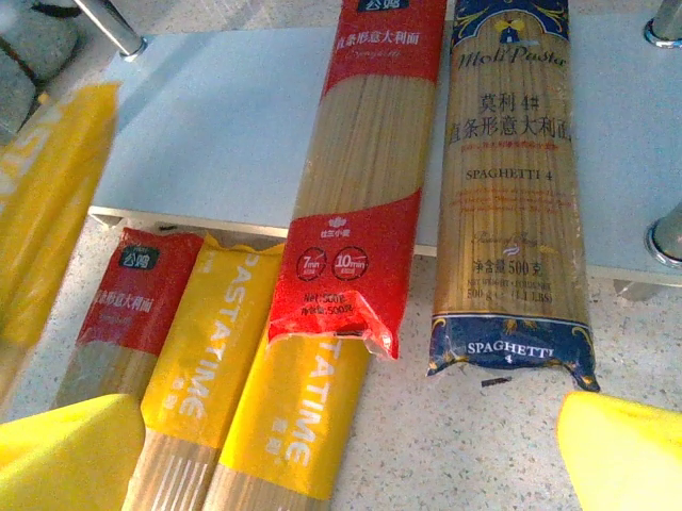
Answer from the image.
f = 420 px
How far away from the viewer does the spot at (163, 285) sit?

34.3 cm.

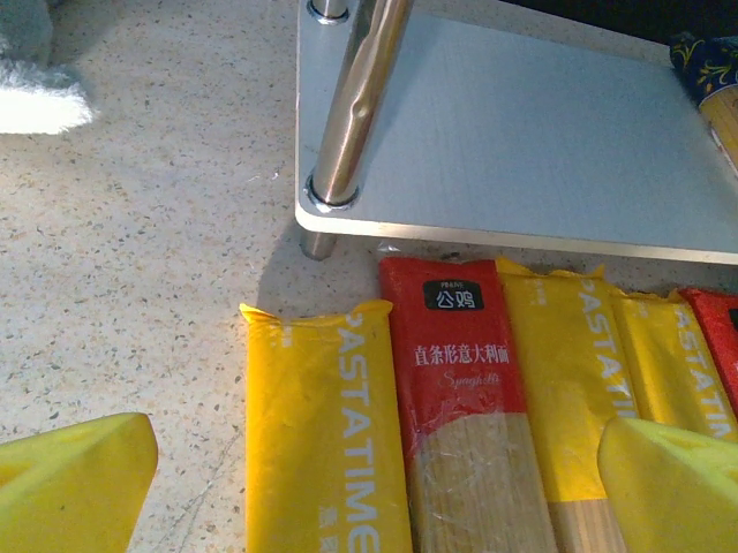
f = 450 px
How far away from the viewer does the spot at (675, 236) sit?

31.1 cm.

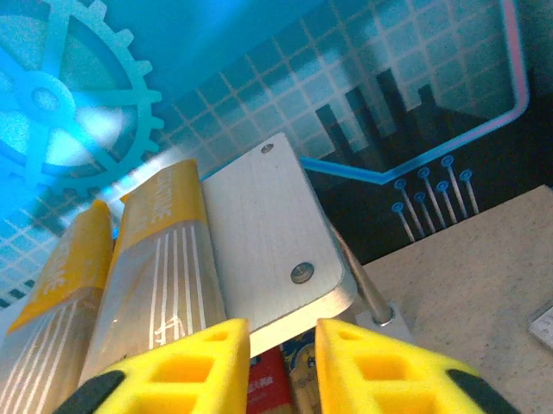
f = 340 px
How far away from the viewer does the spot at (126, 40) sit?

39.1 cm.

